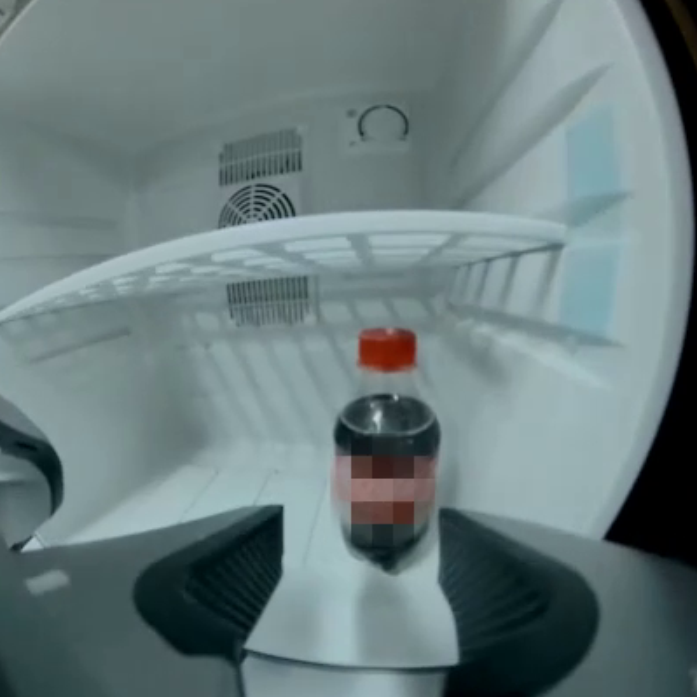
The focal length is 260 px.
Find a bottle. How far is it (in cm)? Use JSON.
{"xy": [388, 434], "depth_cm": 12.6}
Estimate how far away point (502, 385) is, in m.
0.121
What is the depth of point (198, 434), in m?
0.313
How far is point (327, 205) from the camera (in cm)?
20.9
